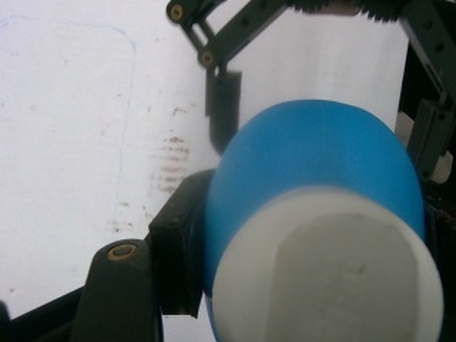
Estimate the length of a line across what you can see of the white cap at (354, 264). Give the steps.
Real span ≈ 4.0 cm
Endpoints: (220, 264), (433, 264)
Span in the image = 433 - 220 = 213 px
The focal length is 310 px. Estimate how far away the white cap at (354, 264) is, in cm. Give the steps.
Depth = focal length · real span / span in the image = 310 · 4.0 / 213 = 5.8 cm
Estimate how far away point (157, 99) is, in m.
0.35
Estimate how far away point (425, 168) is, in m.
0.15
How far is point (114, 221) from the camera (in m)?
0.36
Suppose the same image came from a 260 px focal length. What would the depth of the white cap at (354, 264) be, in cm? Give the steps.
Depth = focal length · real span / span in the image = 260 · 4.0 / 213 = 4.9 cm
